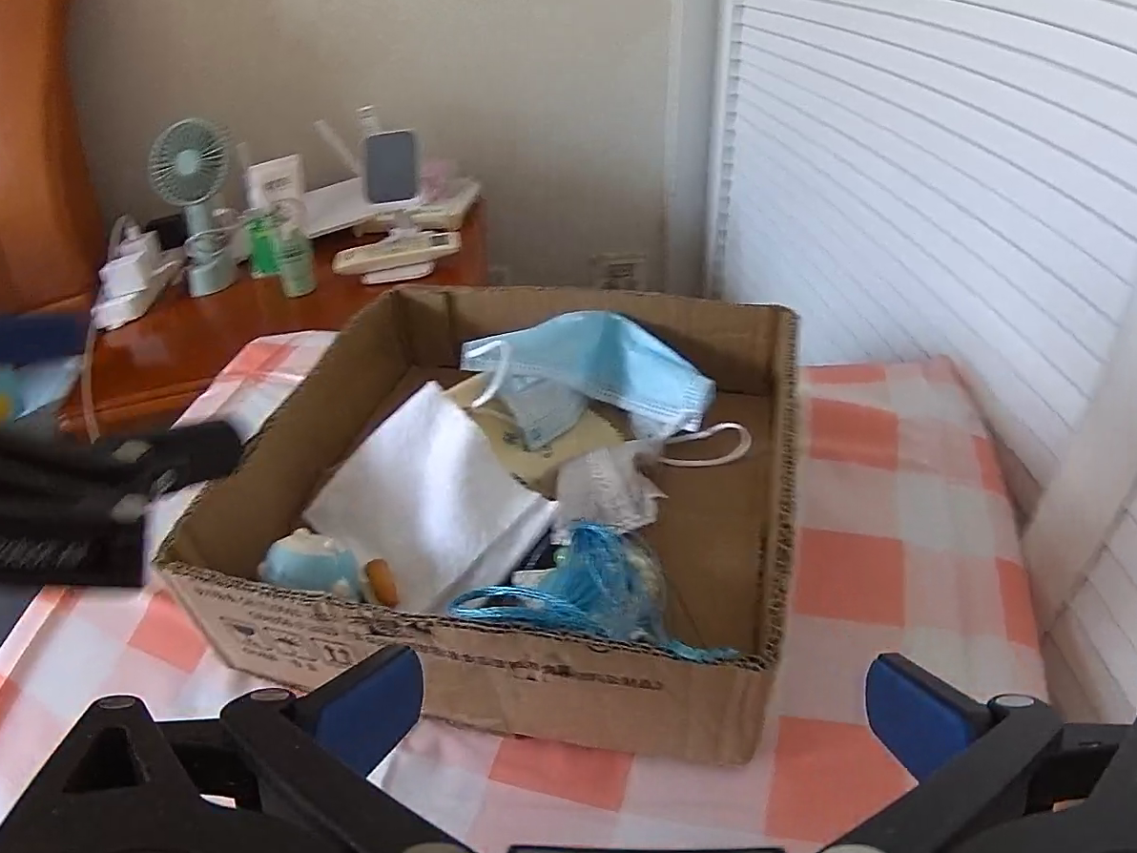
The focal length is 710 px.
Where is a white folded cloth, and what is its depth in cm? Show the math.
Position in the image: (433, 496)
Edges: (384, 560), (493, 451)
Size in pixels = √((493 - 384)² + (560 - 451)²) = 154 px
Real size ≈ 7.3 cm
Distance = focal length × real size / size in pixels = 710 × 7.3 / 154 = 33.7 cm
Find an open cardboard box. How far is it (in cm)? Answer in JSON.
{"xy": [519, 677], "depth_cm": 23.9}
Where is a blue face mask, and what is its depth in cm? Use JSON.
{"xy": [605, 372], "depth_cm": 40.7}
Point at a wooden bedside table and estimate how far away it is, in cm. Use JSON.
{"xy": [223, 334], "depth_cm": 63.6}
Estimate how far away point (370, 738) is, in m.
0.107
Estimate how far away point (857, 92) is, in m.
0.537
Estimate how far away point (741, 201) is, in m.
0.880
